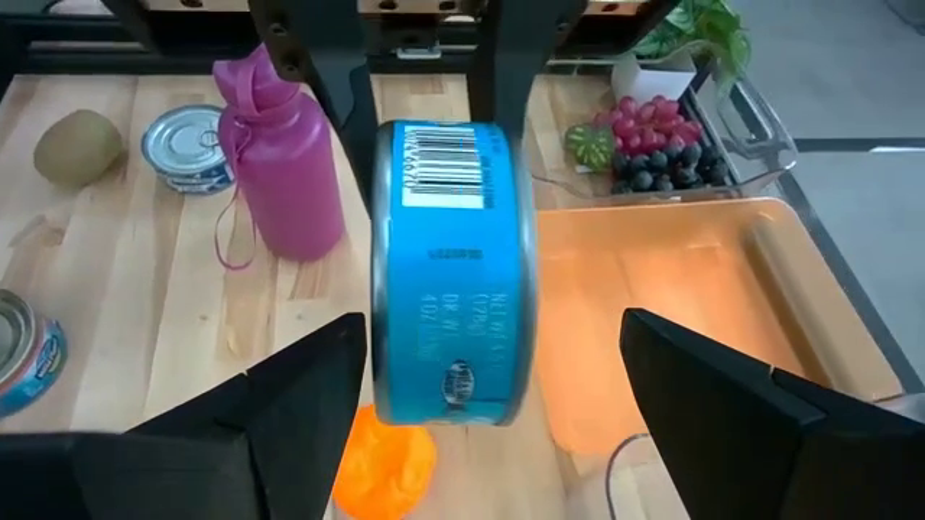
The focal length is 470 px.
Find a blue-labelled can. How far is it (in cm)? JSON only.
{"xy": [454, 231], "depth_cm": 9.5}
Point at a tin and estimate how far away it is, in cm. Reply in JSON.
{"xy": [181, 149], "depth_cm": 41.8}
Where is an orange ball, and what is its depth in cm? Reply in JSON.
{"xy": [390, 452], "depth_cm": 28.9}
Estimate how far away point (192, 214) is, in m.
0.421
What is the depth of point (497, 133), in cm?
11.2
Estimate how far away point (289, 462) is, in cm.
6.9
